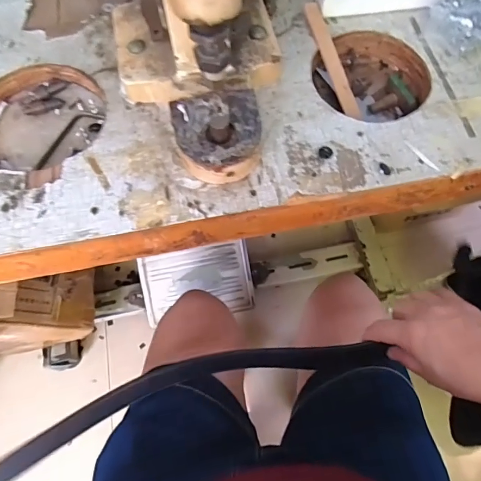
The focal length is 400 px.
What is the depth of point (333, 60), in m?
0.398
